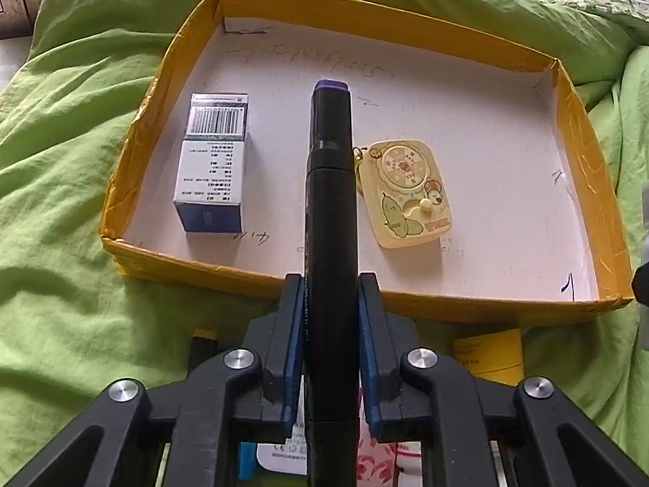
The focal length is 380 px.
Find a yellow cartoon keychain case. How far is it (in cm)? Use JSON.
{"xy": [406, 191], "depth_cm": 21.6}
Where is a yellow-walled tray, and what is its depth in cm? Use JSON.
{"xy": [172, 89], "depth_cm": 22.8}
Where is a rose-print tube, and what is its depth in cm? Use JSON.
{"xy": [375, 481], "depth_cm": 14.4}
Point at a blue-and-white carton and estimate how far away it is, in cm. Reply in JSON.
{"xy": [215, 165], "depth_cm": 19.0}
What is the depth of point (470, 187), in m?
0.252
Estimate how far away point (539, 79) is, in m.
0.312
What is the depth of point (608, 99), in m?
0.333
